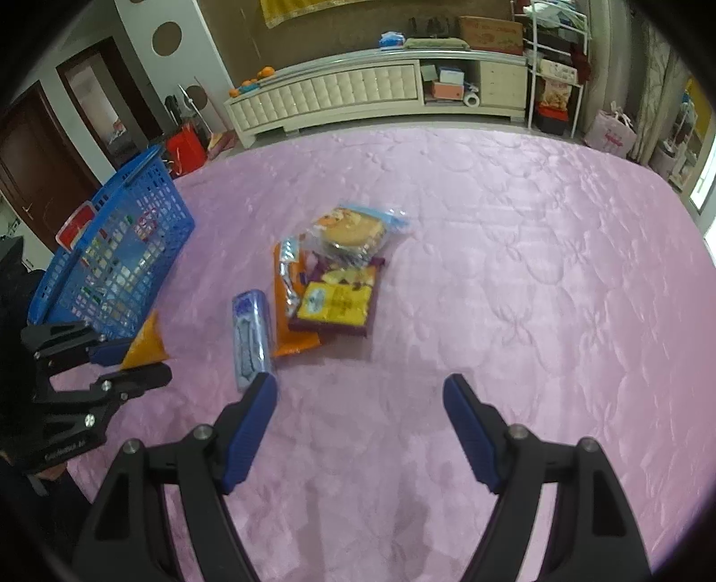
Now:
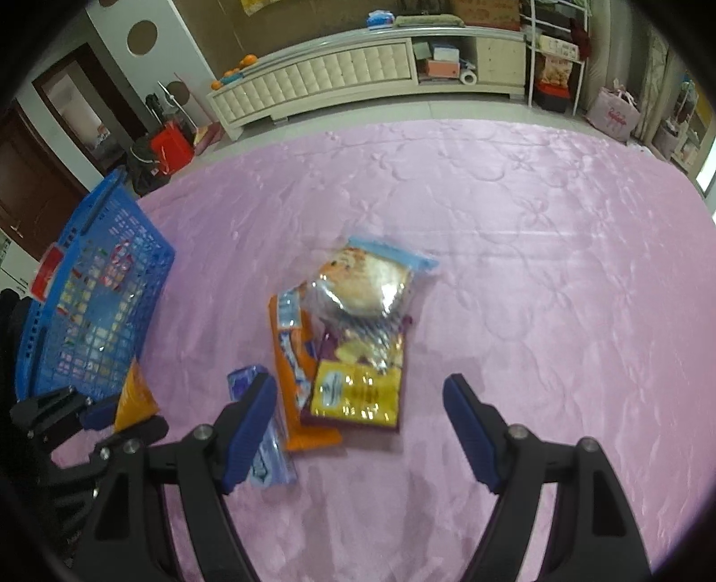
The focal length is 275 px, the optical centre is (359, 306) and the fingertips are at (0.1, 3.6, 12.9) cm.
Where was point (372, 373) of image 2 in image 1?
[348, 289]
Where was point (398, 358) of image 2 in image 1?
[369, 280]
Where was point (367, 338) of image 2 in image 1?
[347, 268]
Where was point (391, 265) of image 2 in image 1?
[370, 219]
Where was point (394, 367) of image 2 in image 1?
[366, 286]
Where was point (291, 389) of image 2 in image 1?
[283, 304]
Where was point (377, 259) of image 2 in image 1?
[360, 216]
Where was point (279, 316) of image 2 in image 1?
[281, 254]
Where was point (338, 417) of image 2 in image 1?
[318, 319]
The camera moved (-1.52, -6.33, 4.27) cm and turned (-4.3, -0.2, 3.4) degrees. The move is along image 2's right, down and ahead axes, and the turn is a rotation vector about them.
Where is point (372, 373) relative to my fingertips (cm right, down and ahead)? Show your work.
Match in image 1: (348, 289)
Lens distortion: small
Corrected for the turn = (348, 289) rotated by (4.3, 0.2, -3.4) degrees = (347, 269)
Parallax in y = 269 - 373 = -104 px
Pixels from centre = 269 - 306 = -37 px
Depth = (focal length * move down - pixels from centre * move ahead) / parallax = (275 * (-6.33) - (-37) * 4.27) / (-104) = (-1740.75 - (-157.99)) / (-104) = -1582.76 / (-104) = 15.2 cm
Right of the camera = (x - centre x) * depth / focal length = (372 - 359) * 15.2 / 275 = 0.7 cm
Down from the camera = (y - centre y) * depth / focal length = (373 - 306) * 15.2 / 275 = 3.7 cm
From the fingertips = (right, down, depth) - fingertips = (0.7, 3.7, 15.2) - (0.1, 3.6, 12.9) = (0.6, 0.1, 2.3) cm
Would the fingertips close on that exact spot? no
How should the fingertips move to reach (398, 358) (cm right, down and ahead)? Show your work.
Match in image 1: (369, 280)
Lens distortion: small
Corrected for the turn = (369, 280) rotated by (4.3, 0.2, -3.4) degrees = (368, 258)
Parallax in y = 258 - 358 = -100 px
Pixels from centre = 258 - 306 = -48 px
Depth = (focal length * move down - pixels from centre * move ahead) / parallax = (275 * (-6.33) - (-48) * 4.27) / (-100) = (-1740.75 - (-204.96)) / (-100) = -1535.79 / (-100) = 15.4 cm
Right of the camera = (x - centre x) * depth / focal length = (398 - 359) * 15.4 / 275 = 2.2 cm
Down from the camera = (y - centre y) * depth / focal length = (358 - 306) * 15.4 / 275 = 2.9 cm
From the fingertips = (right, down, depth) - fingertips = (2.2, 2.9, 15.4) - (0.1, 3.6, 12.9) = (2.1, -0.7, 2.5) cm
Would the fingertips close on that exact spot? no
